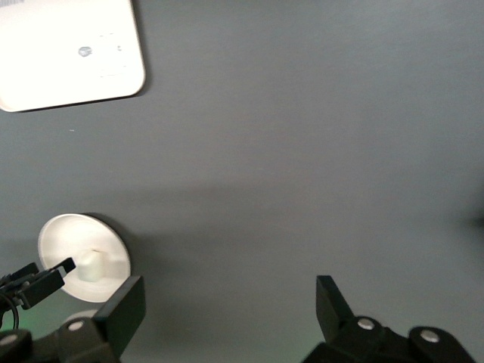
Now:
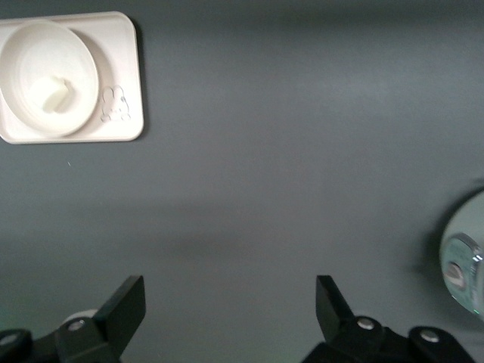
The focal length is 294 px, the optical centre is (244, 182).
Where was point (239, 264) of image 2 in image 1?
[265, 228]
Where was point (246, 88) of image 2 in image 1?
[259, 17]
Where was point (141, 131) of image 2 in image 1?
[142, 84]
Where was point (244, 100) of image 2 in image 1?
[258, 33]
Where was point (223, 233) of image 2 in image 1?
[245, 194]
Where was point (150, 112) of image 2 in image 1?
[151, 60]
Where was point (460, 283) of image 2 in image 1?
out of view
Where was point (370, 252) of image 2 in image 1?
[421, 206]
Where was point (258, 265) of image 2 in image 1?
[287, 229]
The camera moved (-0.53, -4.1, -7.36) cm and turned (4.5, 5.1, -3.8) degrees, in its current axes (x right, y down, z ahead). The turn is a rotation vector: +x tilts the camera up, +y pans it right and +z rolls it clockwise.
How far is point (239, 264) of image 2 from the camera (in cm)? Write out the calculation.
Match in image 1: (265, 228)
Lens distortion: small
Corrected for the turn = (265, 228) rotated by (-4.5, -5.1, 3.8) degrees = (235, 252)
Shift in y = 252 - 264 = -12 px
Pixels from centre = 252 - 182 = 70 px
Depth = (focal length * move down - pixels from centre * move ahead) / shift = (294 * (-4.1) - 70 * (-7.36)) / (-12) = (-1205.4 - (-515.2)) / (-12) = -690.2 / (-12) = 57.5 cm
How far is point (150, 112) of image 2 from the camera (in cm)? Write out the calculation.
Match in image 1: (151, 60)
Lens distortion: small
Corrected for the turn = (151, 60) rotated by (-4.5, -5.1, 3.8) degrees = (132, 76)
Shift in y = 76 - 112 = -36 px
Pixels from centre = 76 - 182 = -106 px
Depth = (focal length * move down - pixels from centre * move ahead) / shift = (294 * (-4.1) - (-106) * (-7.36)) / (-36) = (-1205.4 - 780.16) / (-36) = -1985.56 / (-36) = 55.2 cm
